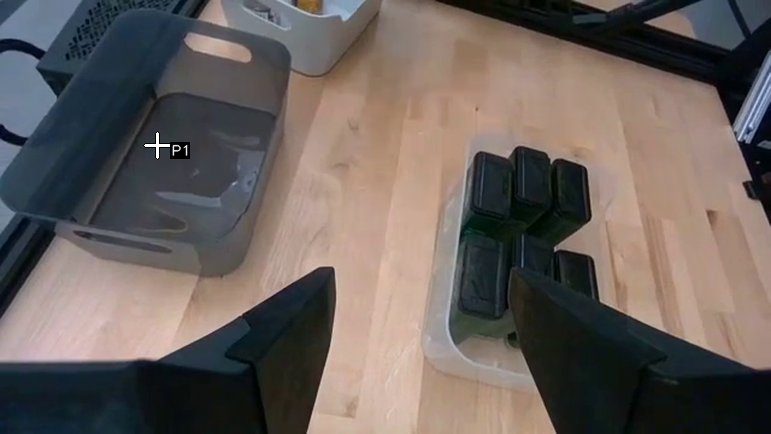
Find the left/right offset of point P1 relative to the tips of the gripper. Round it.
left: 22 centimetres

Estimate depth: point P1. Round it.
roughly 35 centimetres

